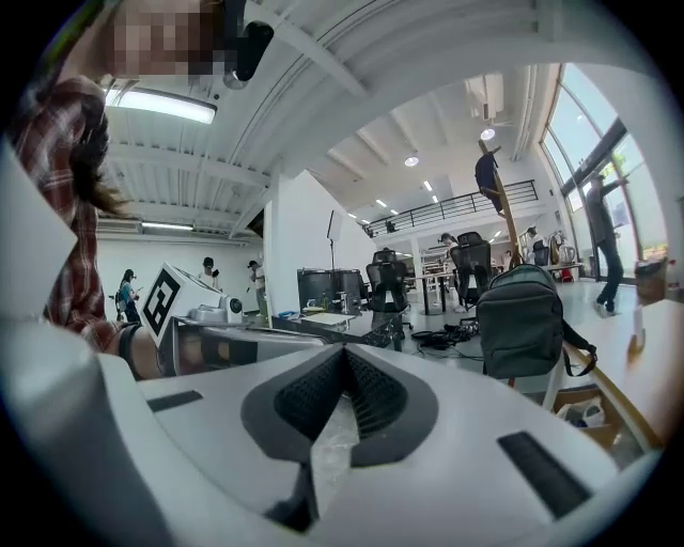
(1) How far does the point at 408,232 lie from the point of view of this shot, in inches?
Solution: 259.6 inches
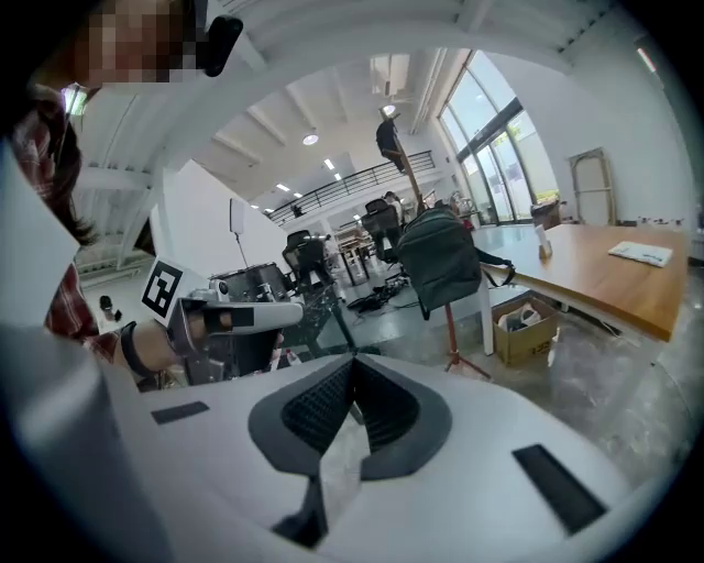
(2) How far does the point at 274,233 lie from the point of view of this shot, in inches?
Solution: 170.8 inches
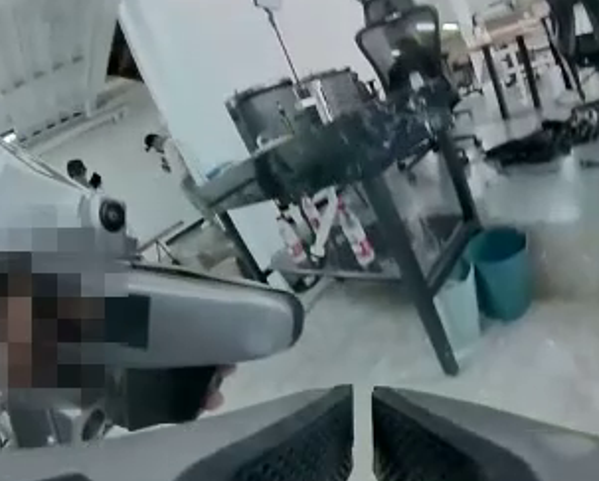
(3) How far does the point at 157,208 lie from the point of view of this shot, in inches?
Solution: 198.7 inches
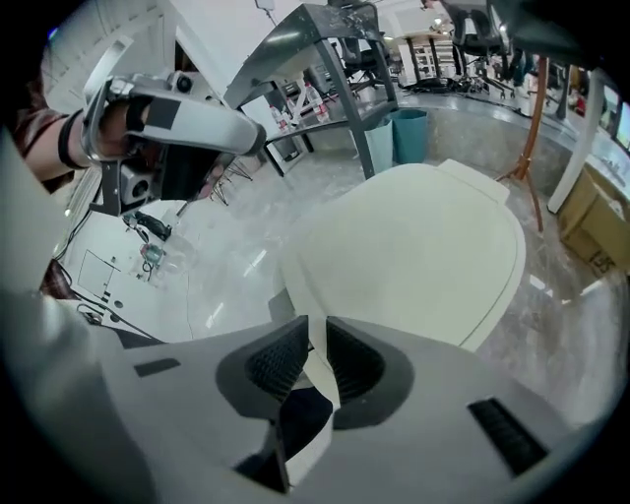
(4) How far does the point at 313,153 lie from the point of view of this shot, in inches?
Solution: 55.8 inches
